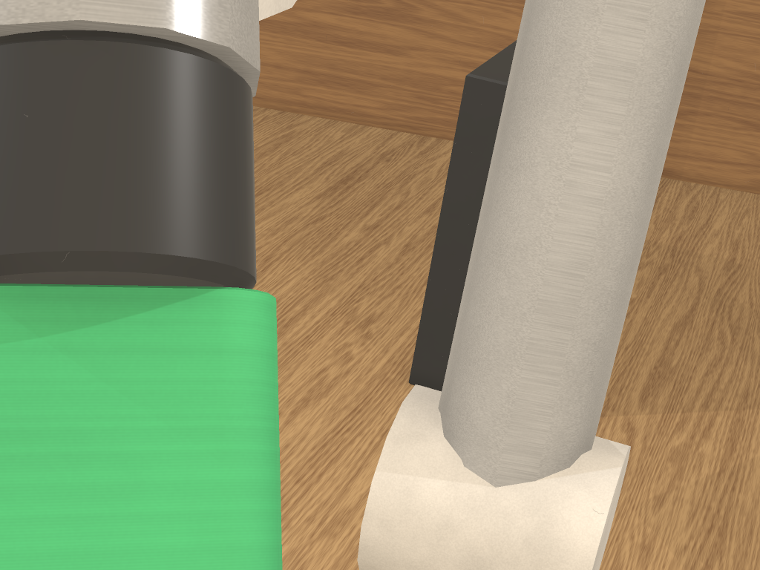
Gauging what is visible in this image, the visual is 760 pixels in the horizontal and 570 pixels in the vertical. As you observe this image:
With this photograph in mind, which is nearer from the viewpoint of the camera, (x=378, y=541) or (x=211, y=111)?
(x=211, y=111)

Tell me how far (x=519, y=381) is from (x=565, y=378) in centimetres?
1.8

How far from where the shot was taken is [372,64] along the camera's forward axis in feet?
13.353

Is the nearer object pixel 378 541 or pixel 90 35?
pixel 90 35

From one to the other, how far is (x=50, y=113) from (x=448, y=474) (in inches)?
14.46

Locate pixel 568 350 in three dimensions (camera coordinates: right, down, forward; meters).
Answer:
(0.074, 0.026, 0.570)

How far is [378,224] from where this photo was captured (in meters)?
3.415

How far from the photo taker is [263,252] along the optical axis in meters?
3.143

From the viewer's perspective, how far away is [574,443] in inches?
23.20

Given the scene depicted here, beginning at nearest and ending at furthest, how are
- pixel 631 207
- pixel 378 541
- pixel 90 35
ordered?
pixel 90 35 < pixel 631 207 < pixel 378 541

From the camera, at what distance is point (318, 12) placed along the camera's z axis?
13.208ft

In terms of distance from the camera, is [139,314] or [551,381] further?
[551,381]

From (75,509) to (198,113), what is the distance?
75 mm

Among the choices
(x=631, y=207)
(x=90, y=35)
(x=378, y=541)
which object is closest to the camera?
(x=90, y=35)

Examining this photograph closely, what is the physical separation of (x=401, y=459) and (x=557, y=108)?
0.160 meters

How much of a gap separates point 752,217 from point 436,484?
3488 millimetres

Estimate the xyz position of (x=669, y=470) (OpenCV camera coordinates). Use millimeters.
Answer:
(504, 324, 2521)

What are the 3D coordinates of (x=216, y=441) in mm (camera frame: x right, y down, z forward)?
(-30, 29, 265)

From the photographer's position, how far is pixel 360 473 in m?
2.347

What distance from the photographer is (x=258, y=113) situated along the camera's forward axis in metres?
4.078

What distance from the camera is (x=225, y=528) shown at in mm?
262

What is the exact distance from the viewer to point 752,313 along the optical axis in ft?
10.735

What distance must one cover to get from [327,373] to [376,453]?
0.286 meters
